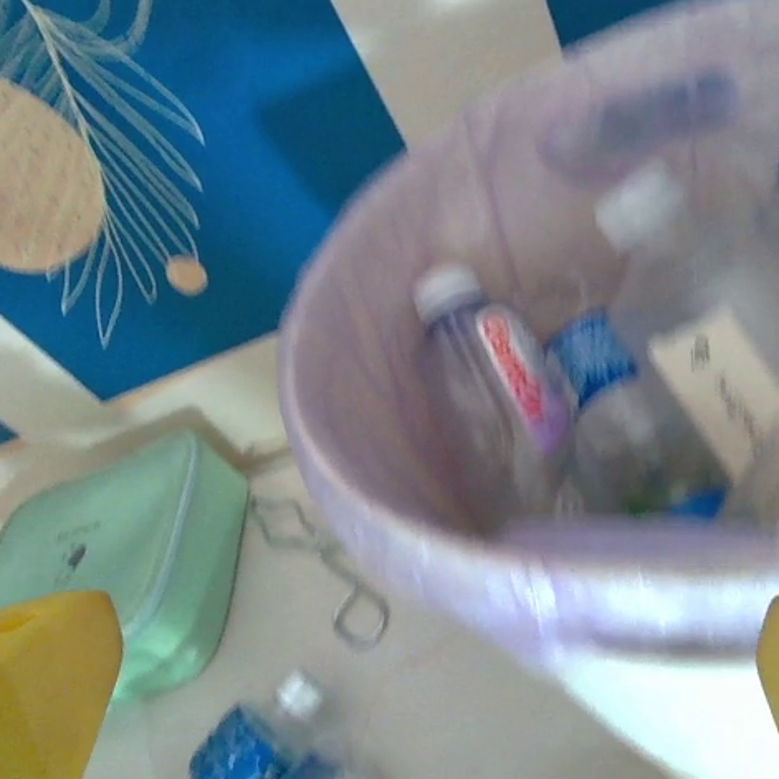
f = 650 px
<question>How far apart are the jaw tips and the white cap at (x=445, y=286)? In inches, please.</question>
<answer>The fingertips are 9 in from the white cap at (x=445, y=286).</answer>
